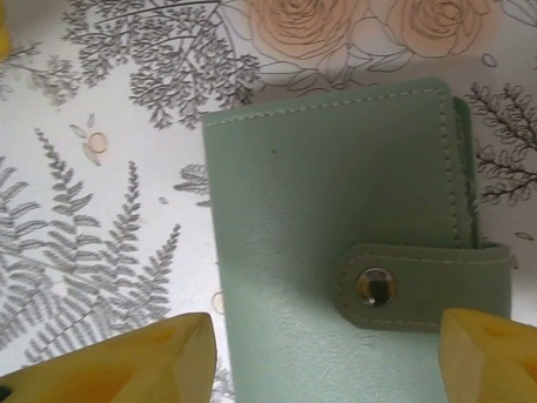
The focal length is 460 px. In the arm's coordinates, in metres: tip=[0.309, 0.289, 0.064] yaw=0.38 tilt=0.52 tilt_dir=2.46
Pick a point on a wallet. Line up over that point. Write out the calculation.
Wallet: at (343, 189)
Where the gripper would land: (352, 298)
Offset right in the picture ≈ -0.003 m
Offset up in the picture ≈ 0.028 m
Picture right, in the arm's axes = (cos(yaw), sin(yaw)) = (cos(0.38), sin(0.38)) = (0.929, 0.371)
Picture up, in the arm's axes = (-sin(yaw), cos(yaw)) = (-0.371, 0.929)
Move = offset right × picture right + offset up × picture up = -0.003 × (0.929, 0.371) + 0.028 × (-0.371, 0.929) = (-0.013, 0.025) m
Target = tip + move = (0.309, 0.289) + (-0.013, 0.025) = (0.296, 0.314) m
Distance to move = √((-0.013)² + 0.025²) = 0.028 m
Already lined up (within 0.02 m)? 0.028 ≥ 0.02, so no
